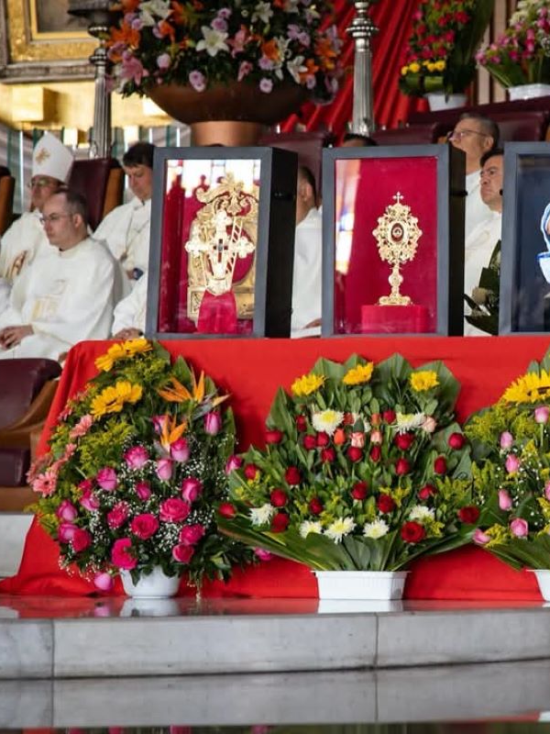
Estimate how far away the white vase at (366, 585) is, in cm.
610.1
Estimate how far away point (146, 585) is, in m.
6.286
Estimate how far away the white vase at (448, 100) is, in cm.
1408.7
